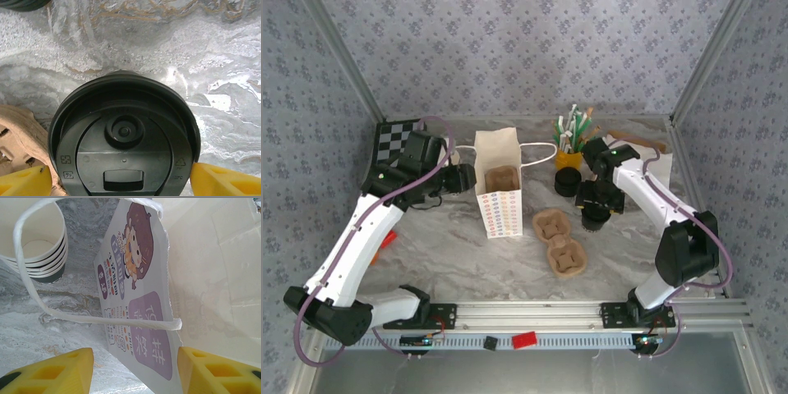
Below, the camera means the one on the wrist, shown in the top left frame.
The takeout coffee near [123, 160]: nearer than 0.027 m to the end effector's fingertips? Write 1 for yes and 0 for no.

1

